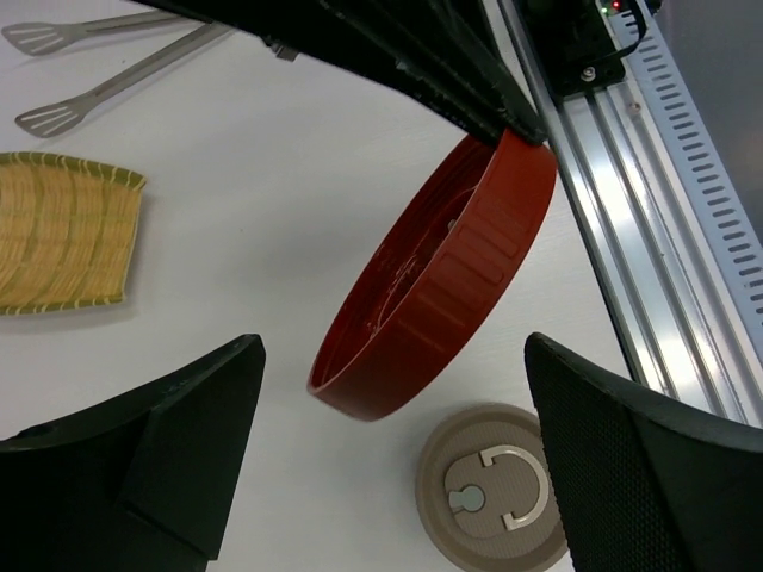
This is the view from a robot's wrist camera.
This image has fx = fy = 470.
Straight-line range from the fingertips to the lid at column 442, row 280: 0.05 m.
